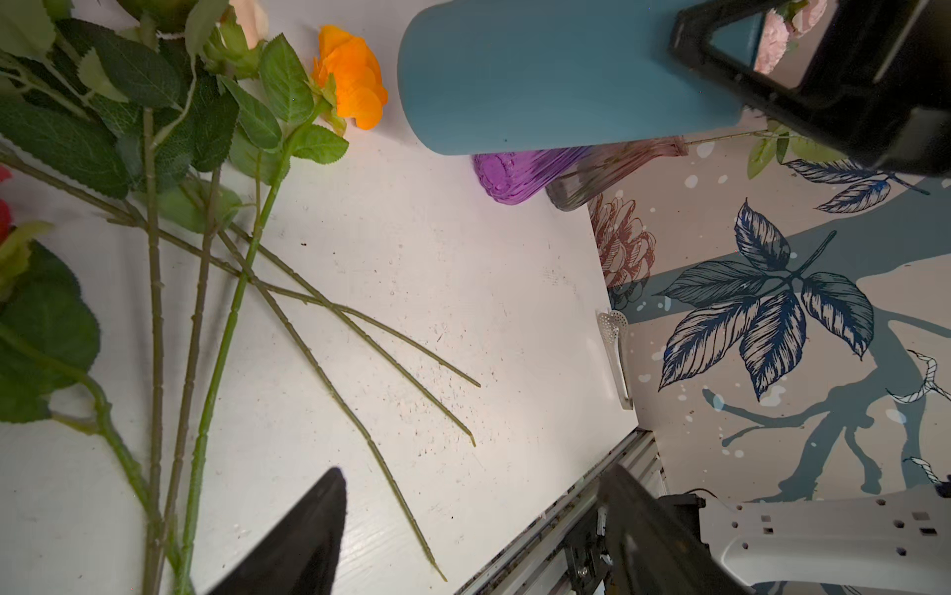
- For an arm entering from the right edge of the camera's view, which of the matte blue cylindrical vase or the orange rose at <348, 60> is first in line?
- the matte blue cylindrical vase
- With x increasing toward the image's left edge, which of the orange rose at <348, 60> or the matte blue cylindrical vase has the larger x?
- the orange rose
